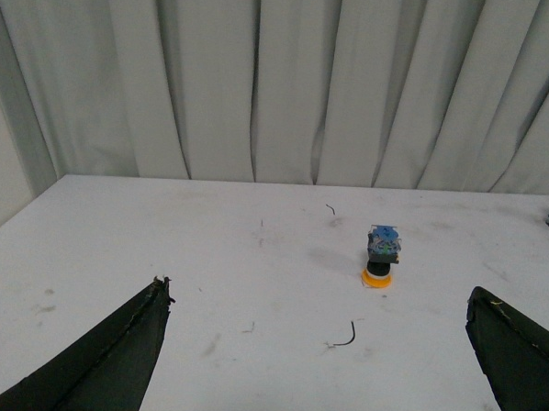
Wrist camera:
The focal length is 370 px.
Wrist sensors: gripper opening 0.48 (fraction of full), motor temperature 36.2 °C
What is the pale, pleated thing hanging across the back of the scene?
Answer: It is a light grey curtain.
Find the depth of the point at column 487, row 184. (Unit: centimetres) Leave out the unit.
Answer: 68.0
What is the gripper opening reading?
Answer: 0.48 of full opening
How much further away from here is the point at column 520, row 58 than the point near column 382, row 254? (Unit: centimetres) Leave out the unit.
Answer: 9.0
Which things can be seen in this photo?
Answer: A white surface, a pale curtain, a small object with a blue top and an orange base, some short dark strands, and two dark gripper fingers.
Work out how far the point at column 291, row 76 is from the camera's viewpoint. (Unit: centimetres) Leave out the unit.
Answer: 56.9
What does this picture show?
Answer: A robot's gripper view of a scuffed white surface with a small blue, black and orange object on it, in front of a pale grey curtain.
